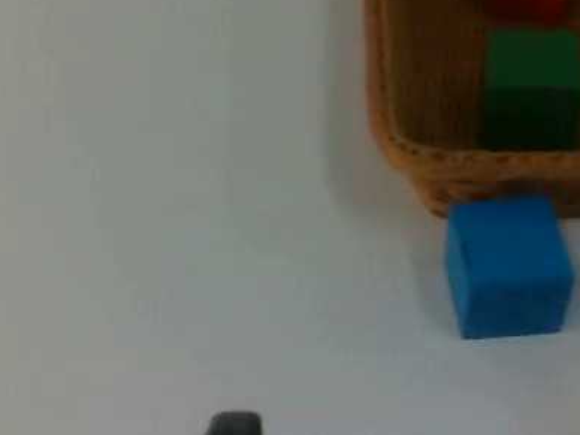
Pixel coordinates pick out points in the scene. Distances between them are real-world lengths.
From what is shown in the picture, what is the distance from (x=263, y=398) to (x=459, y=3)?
1.016 feet

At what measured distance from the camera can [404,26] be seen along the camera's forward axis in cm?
57.3

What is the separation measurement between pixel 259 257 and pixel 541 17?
0.246 metres

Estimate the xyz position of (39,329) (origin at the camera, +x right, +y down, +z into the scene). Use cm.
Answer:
(-13.0, 5.8, 47.7)

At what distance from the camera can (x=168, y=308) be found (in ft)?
1.572

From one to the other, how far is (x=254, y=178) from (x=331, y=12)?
158mm

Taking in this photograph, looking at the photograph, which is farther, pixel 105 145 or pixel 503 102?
pixel 105 145

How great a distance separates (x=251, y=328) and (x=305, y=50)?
0.218 meters

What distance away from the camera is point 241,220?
1.689 feet

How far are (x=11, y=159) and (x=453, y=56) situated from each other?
0.918 feet

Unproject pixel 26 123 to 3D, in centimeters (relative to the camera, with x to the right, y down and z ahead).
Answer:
(-16.5, -5.9, 57.7)

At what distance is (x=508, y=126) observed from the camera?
0.501 m

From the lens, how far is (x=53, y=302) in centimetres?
48.6

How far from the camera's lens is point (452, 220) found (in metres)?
0.447

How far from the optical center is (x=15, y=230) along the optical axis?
1.706ft

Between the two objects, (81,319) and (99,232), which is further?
(99,232)

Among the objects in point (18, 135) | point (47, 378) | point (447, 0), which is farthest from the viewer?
point (447, 0)

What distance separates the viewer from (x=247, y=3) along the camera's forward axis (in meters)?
0.641

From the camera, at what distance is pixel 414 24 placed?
23.52 inches

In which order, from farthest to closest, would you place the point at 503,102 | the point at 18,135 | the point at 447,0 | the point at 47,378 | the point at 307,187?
the point at 447,0 > the point at 18,135 > the point at 307,187 > the point at 503,102 > the point at 47,378

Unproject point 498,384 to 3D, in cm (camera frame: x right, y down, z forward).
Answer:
(10.0, 8.0, 43.9)

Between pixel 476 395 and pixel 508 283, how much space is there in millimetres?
58

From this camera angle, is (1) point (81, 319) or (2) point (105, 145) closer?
(1) point (81, 319)
